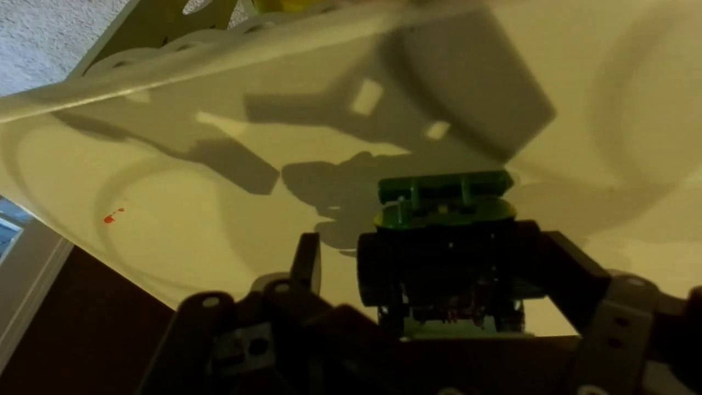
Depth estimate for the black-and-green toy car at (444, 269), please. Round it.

15 cm

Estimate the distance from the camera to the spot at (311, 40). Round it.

12 cm

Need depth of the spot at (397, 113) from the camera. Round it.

14 cm

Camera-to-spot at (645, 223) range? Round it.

18 cm

